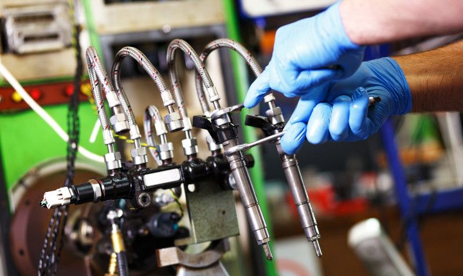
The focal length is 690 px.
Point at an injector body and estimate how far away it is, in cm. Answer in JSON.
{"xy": [289, 170], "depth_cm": 83.8}
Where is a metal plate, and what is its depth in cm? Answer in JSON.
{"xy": [210, 214], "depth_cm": 89.4}
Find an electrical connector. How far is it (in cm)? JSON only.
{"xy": [58, 198], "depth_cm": 77.3}
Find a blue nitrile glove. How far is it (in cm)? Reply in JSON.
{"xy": [349, 106], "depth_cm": 85.0}
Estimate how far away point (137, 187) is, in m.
0.811
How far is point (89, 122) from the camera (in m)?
1.307
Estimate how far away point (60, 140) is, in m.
1.297
